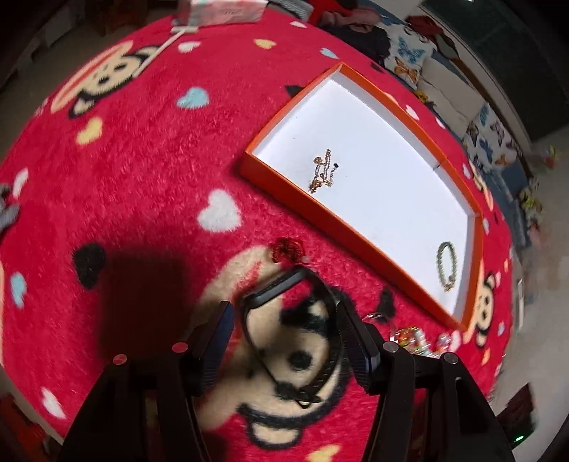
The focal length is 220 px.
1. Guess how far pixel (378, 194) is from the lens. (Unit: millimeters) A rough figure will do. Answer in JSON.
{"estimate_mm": 190}
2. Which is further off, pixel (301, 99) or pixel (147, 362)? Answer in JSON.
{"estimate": "pixel (301, 99)"}
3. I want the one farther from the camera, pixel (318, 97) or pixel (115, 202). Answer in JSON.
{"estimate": "pixel (318, 97)"}
